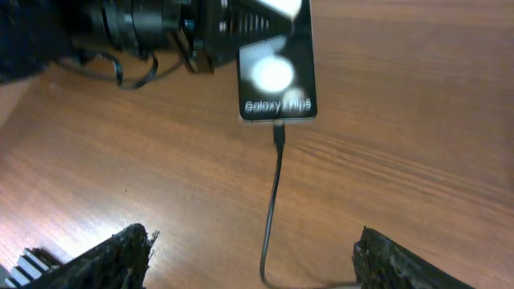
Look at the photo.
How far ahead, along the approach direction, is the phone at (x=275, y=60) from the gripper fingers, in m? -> 0.186
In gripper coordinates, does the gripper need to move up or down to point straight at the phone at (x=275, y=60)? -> up
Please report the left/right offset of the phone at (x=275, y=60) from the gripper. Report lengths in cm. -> 1.9 right
